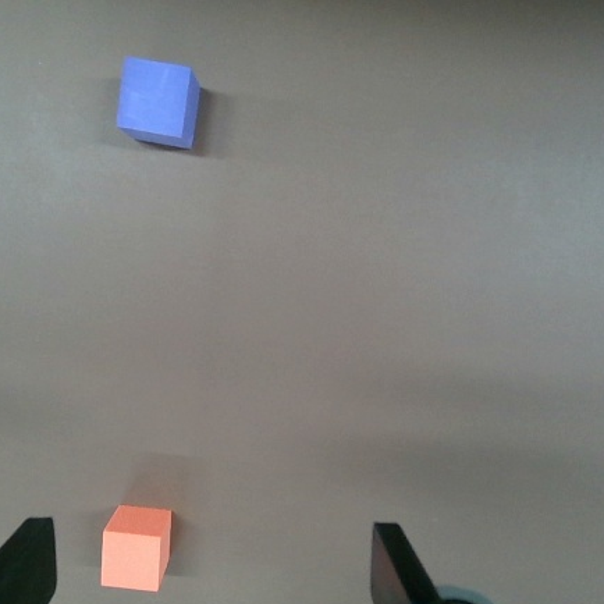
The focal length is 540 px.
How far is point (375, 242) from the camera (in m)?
0.547
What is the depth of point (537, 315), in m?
0.555
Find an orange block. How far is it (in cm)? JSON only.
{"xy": [135, 547], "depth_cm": 55.3}
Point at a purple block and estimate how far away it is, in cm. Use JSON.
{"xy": [156, 100], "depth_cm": 47.0}
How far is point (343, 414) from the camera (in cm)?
58.0
